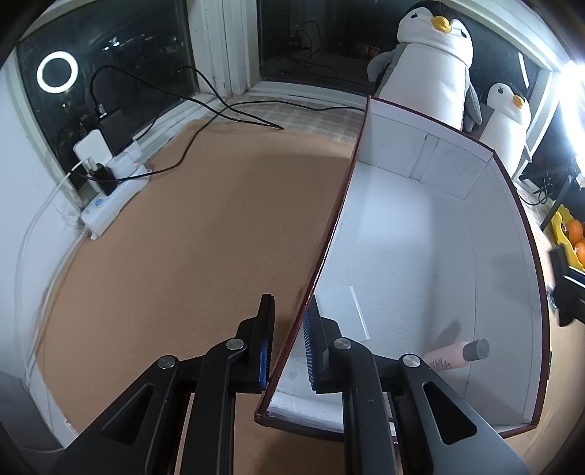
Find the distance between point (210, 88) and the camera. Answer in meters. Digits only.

0.416

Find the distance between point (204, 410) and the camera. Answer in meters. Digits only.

0.047

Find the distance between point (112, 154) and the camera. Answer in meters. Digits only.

0.228

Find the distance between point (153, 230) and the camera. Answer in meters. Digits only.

0.231

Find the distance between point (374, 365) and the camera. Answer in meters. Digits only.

0.064

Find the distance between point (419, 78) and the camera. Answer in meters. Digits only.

0.227

